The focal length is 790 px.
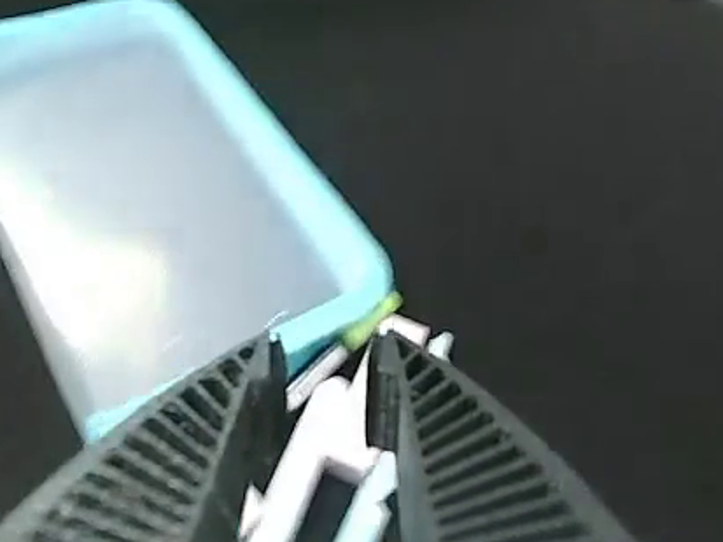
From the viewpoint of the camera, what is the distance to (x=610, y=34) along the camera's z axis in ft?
1.28

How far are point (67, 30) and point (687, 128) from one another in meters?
0.28

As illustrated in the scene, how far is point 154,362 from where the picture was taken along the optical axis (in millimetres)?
288

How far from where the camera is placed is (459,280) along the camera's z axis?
0.32 meters

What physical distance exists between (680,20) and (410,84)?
5.81 inches

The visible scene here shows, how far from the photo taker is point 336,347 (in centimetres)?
29.0

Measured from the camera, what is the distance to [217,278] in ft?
1.00

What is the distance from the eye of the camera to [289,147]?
0.33 meters

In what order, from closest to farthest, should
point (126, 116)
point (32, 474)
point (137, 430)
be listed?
point (137, 430)
point (32, 474)
point (126, 116)

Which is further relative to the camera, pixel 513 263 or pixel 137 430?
pixel 513 263

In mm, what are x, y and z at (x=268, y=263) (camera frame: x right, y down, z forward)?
(-36, -3, 311)

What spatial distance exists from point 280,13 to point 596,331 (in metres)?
0.21

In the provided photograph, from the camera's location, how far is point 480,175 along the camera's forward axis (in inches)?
13.37

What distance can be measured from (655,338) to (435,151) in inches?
4.60

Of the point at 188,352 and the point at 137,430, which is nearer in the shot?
the point at 137,430

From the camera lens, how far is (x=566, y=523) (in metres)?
0.09

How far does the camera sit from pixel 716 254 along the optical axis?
329 millimetres

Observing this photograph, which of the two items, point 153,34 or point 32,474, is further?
point 153,34

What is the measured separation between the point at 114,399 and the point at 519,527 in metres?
0.22

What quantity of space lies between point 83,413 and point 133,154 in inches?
4.39

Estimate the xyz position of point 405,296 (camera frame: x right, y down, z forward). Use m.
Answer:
(0.017, 0.010, 0.309)

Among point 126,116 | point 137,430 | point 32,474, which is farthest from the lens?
point 126,116

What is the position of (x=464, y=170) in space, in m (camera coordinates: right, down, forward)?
(0.044, -0.043, 0.341)
